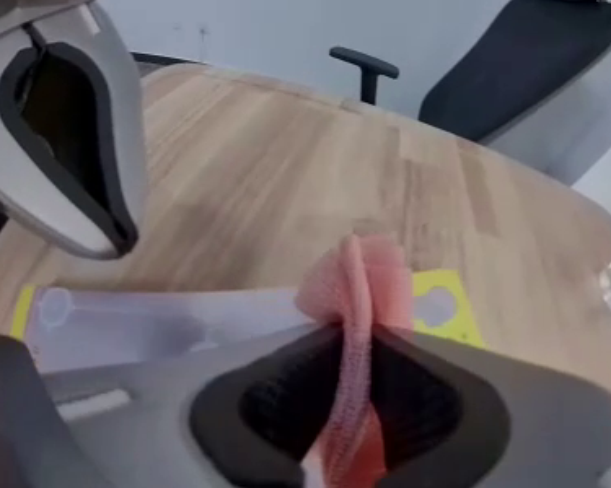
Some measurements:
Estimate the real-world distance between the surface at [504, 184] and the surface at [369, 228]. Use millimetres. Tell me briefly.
The distance separating the surface at [504, 184] and the surface at [369, 228] is roughly 199 mm.
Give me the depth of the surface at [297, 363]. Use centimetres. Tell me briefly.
The depth of the surface at [297, 363] is 7.9 cm.
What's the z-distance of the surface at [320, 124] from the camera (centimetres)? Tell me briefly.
The surface at [320, 124] is at a depth of 23.3 cm.
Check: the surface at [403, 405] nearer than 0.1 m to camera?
yep
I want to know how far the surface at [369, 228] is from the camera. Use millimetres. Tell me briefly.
Relative to the camera, the surface at [369, 228] sits at a depth of 172 mm.
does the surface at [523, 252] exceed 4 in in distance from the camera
yep
